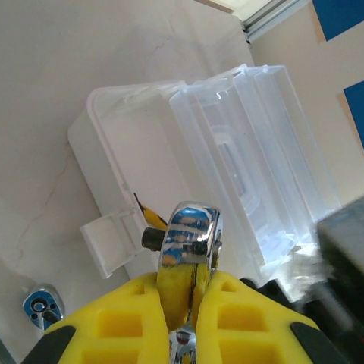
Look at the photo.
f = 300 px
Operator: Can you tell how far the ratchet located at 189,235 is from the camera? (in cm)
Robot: 8.0 cm.
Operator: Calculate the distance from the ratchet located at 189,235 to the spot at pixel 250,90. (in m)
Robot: 0.340 m.
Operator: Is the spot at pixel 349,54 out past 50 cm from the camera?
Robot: Yep.
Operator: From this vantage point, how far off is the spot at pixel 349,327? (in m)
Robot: 0.124 m.
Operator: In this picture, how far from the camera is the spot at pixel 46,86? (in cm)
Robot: 31.2 cm.
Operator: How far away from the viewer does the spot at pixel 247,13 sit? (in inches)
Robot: 27.1 in.
